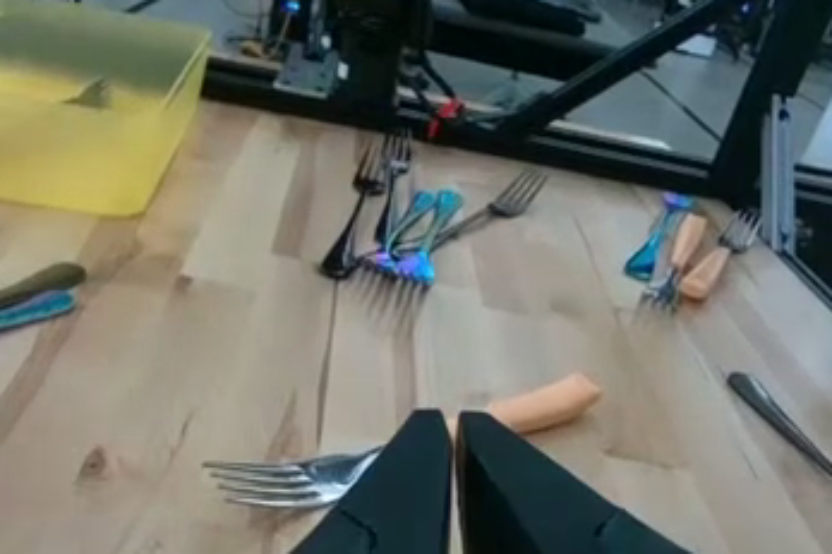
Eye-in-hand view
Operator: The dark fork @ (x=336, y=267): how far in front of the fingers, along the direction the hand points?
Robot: 13.9 inches
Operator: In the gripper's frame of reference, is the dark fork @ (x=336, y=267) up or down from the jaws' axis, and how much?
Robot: 3.2 inches down
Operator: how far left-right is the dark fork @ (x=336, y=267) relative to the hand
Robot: 1.5 inches to the left
